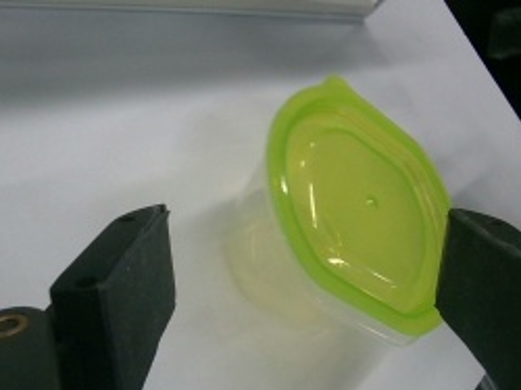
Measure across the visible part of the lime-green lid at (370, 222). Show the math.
Real size: about 10.4 cm
Edges: (304, 90), (424, 330)
Size in pixels = sqrt((424 - 304)^2 + (330 - 90)^2) = 268 px
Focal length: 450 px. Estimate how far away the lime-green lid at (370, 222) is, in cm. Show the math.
Depth = focal length * real size / size in pixels = 450 * 10.4 / 268 = 17.5 cm
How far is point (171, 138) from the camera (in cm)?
21.3
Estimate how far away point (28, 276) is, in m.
0.155
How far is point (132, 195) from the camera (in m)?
0.190
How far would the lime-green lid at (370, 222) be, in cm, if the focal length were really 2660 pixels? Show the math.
Depth = focal length * real size / size in pixels = 2660 * 10.4 / 268 = 103.2 cm
